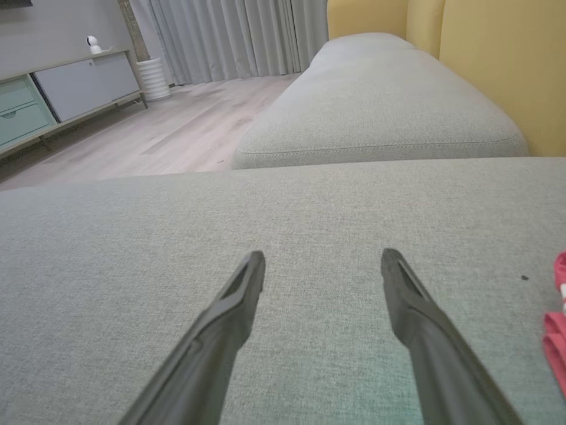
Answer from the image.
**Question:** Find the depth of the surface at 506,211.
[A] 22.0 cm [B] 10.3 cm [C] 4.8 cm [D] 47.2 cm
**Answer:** A

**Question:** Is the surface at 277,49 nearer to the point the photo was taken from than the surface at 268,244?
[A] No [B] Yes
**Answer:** A

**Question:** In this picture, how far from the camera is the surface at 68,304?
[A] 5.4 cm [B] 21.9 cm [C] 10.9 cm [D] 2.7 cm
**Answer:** B

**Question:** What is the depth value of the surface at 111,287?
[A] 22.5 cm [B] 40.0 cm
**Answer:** A

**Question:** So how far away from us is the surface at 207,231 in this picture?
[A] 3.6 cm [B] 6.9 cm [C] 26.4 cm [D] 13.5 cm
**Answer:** C

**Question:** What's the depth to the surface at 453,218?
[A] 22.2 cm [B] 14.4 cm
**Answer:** A

